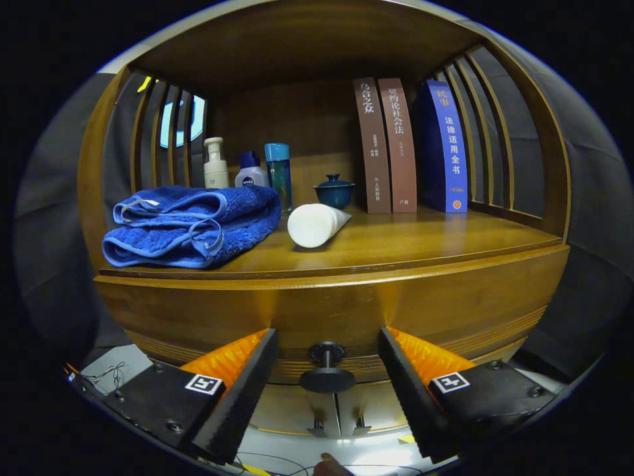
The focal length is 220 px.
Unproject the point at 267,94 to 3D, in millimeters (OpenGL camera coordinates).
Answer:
(-125, 394, -394)

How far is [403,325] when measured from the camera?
0.119 m

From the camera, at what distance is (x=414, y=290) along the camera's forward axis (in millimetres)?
114

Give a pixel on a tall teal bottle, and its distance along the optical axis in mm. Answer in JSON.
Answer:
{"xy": [279, 173], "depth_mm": 322}

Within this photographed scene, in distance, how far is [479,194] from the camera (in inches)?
11.12

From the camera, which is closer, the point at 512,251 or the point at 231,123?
the point at 512,251

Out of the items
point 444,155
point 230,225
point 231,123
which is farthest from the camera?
point 231,123

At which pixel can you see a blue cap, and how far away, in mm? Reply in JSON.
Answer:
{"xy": [249, 160], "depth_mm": 347}

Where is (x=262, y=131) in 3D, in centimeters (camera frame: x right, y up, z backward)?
(-12.6, 27.8, -42.4)

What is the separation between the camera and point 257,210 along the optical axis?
0.757ft

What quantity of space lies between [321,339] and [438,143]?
33.4 centimetres

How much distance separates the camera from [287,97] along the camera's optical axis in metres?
0.396

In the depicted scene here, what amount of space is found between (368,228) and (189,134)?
41.1 centimetres

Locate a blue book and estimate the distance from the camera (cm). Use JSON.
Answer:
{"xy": [446, 149], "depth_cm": 25.1}

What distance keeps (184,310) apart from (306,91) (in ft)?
1.719

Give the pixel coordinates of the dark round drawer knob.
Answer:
(326, 370)

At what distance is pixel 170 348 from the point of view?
139mm

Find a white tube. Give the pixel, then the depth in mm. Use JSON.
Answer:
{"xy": [316, 225], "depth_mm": 163}

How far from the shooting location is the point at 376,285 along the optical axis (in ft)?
0.375

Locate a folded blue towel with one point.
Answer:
(192, 225)

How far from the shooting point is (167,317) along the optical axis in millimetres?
130

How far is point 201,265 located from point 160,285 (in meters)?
0.039

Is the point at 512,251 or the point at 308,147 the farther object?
the point at 308,147
